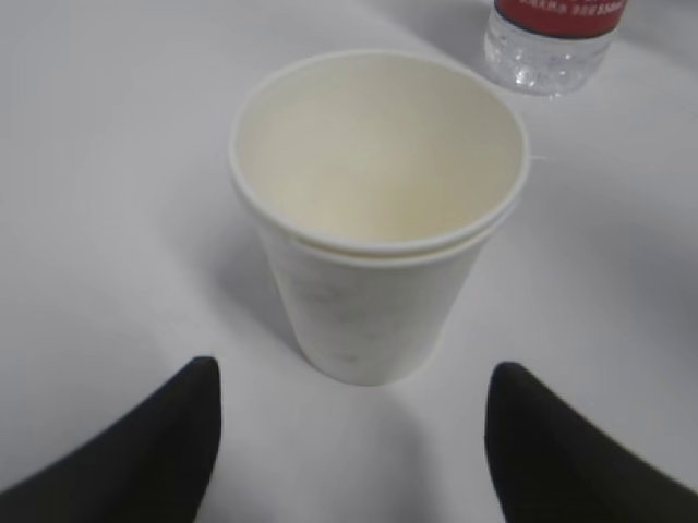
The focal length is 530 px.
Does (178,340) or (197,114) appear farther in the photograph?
(197,114)

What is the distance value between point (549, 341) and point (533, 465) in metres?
0.104

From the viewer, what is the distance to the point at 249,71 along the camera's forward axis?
294 millimetres

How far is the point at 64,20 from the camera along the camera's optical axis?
326 millimetres

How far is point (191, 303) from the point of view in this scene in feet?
0.643

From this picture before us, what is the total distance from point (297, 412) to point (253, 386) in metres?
0.017

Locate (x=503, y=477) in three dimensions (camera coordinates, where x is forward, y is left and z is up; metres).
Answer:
(0.102, -0.029, -0.044)

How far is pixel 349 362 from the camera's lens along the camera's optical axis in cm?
16.2

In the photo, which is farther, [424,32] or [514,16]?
[424,32]

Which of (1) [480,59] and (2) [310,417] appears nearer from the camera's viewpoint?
(2) [310,417]

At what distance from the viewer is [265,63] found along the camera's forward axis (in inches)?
11.76

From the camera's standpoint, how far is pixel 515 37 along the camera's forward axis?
27.4cm

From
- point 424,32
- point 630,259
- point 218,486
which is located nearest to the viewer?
point 218,486

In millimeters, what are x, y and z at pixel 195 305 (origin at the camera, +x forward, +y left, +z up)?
(195, 56, -23)

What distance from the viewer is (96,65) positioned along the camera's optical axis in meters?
0.295

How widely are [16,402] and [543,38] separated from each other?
268mm

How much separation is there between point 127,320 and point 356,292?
0.341ft

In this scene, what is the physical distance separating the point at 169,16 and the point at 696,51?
1.022 feet

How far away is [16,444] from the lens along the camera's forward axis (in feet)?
0.532

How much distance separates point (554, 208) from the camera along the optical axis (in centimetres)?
22.9

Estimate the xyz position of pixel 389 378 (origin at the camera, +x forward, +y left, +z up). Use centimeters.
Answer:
(17.3, -1.3, -4.4)

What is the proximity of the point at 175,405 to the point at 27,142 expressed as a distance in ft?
0.706

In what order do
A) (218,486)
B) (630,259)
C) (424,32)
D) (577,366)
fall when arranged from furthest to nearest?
(424,32)
(630,259)
(577,366)
(218,486)
